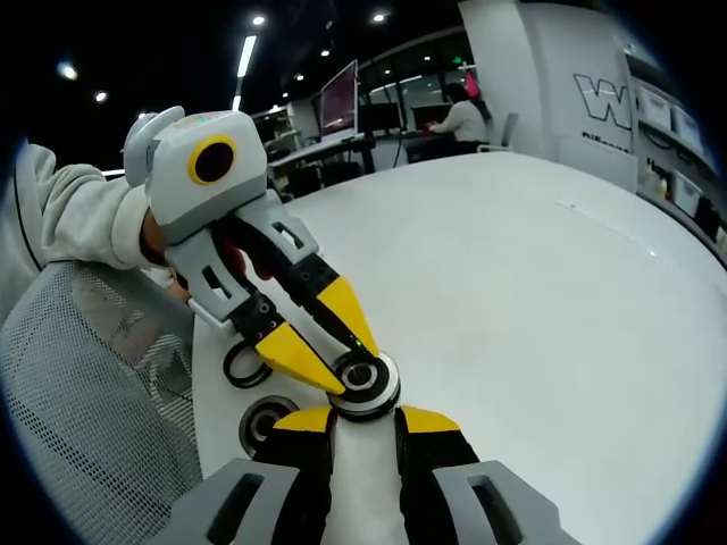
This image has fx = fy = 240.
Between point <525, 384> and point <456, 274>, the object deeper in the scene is point <456, 274>.
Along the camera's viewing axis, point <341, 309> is 130 millimeters out.
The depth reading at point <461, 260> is 226 millimeters.
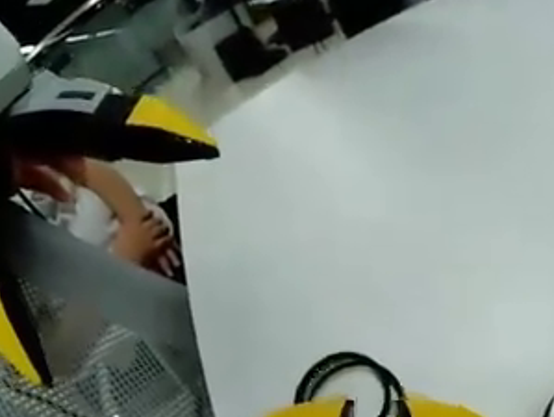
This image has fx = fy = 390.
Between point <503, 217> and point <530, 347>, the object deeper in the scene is point <503, 217>.
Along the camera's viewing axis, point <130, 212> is 731 millimeters out.
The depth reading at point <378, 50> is 420 millimeters.
